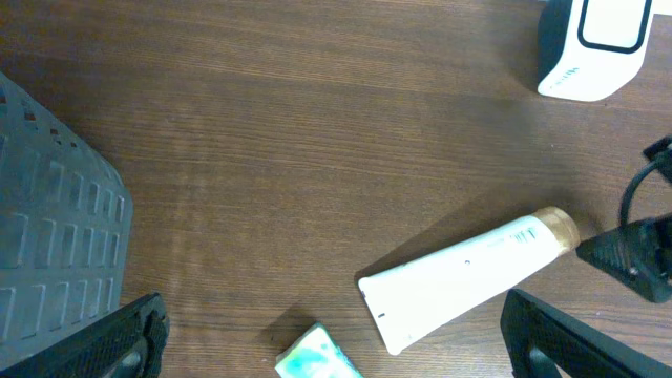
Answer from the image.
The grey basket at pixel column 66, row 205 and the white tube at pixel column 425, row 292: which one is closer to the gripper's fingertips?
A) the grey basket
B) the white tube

A

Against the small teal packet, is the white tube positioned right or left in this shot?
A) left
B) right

B

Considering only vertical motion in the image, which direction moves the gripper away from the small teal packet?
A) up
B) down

A

